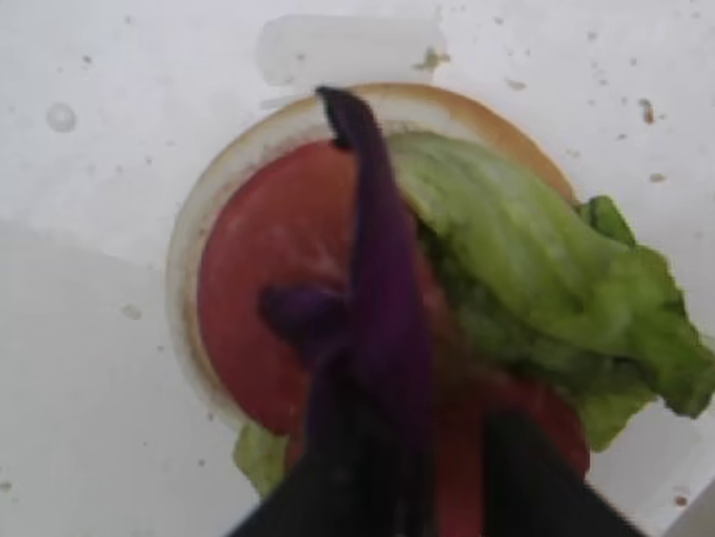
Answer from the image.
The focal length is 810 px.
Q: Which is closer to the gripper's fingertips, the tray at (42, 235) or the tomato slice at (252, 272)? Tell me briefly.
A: Looks like the tomato slice.
